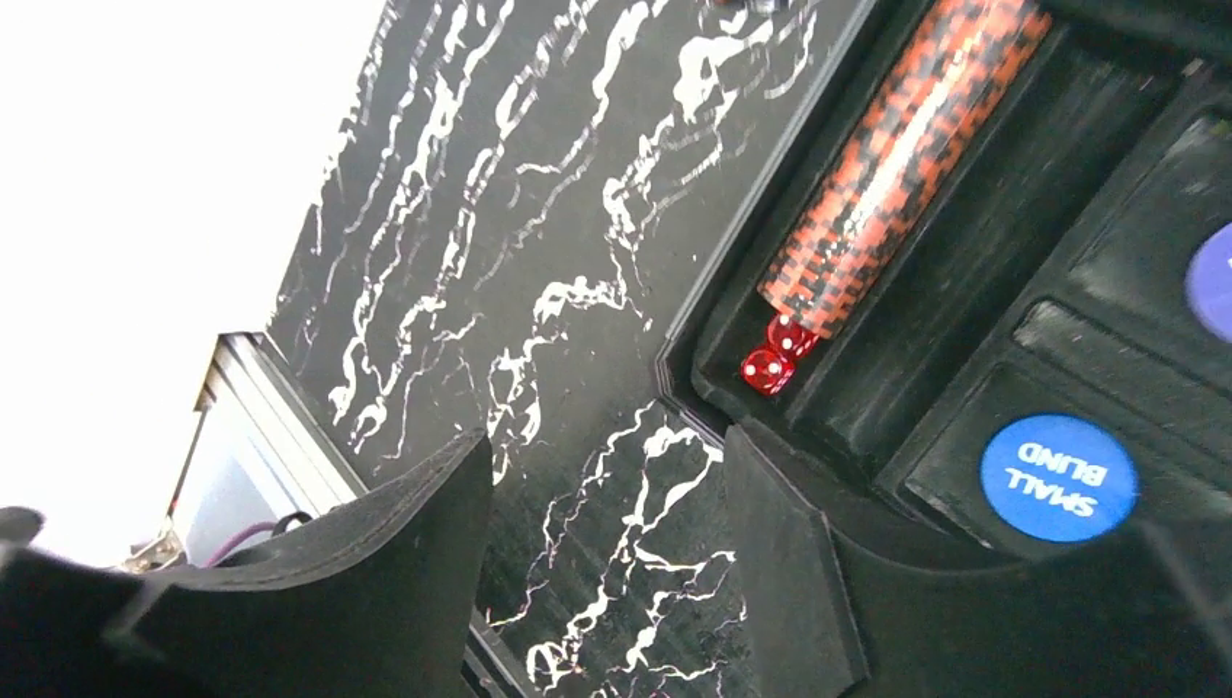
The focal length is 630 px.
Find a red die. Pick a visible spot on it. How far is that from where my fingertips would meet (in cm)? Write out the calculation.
Where the fingertips would meet: at (583, 430), depth ≈ 14.9 cm
Red die: at (767, 370), depth ≈ 28.1 cm
Forward = object depth - fingertip depth = 28.1 - 14.9 = 13.2 cm
Right of the fingertips ≈ 7.5 cm
Down from the fingertips ≈ -1.1 cm
Straight-line distance = √(forward² + right² + down²) = √(13.2² + 7.5² + (-1.1)²) = 15.2 cm
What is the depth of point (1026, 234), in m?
0.240
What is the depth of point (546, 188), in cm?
37.6
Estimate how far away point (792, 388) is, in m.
0.281
